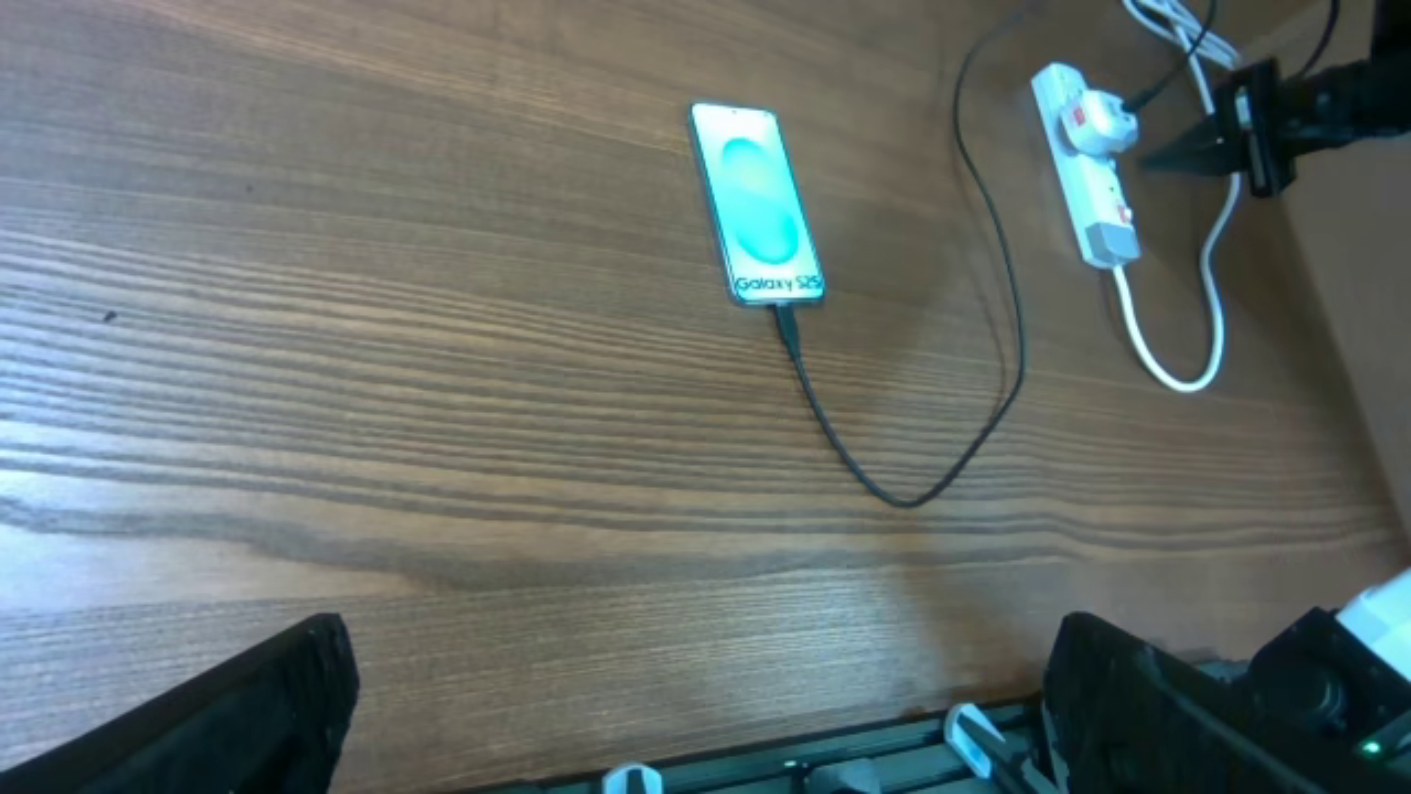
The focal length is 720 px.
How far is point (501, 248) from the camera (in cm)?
38.7
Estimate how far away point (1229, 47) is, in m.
0.905
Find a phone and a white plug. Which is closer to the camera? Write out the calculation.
Phone: pixel (757, 208), depth ≈ 47.1 cm
White plug: pixel (1099, 124), depth ≈ 62.0 cm
Compare the depths: 47.1 < 62.0
Closer to the camera: phone
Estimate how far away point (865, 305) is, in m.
0.495
